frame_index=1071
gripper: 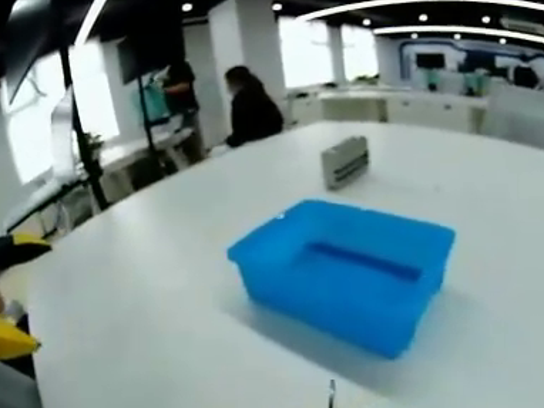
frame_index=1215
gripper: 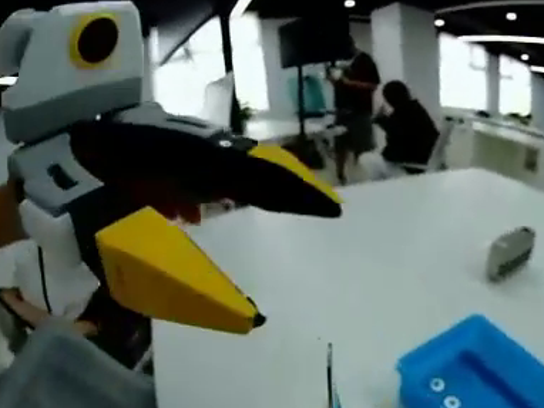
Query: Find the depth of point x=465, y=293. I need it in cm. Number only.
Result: 35.8
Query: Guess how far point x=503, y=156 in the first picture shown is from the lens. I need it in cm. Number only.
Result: 59.4
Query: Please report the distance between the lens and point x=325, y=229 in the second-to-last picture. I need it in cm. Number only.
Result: 33.1
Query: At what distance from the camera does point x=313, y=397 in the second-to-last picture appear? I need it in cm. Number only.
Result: 17.1
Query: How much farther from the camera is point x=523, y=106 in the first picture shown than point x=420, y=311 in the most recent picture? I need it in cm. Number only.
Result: 71.3
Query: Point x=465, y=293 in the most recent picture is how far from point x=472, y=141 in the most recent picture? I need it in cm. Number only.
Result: 293.1
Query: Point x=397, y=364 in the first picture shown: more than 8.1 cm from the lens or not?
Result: yes
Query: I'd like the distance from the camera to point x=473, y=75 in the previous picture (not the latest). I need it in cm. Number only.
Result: 387.7
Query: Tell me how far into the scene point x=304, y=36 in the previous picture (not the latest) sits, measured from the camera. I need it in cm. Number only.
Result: 481.0
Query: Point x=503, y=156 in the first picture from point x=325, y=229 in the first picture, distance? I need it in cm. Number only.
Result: 59.9
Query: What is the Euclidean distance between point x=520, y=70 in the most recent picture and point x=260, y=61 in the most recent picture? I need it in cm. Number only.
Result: 466.6
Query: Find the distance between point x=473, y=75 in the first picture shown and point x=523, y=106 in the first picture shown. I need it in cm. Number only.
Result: 385.6
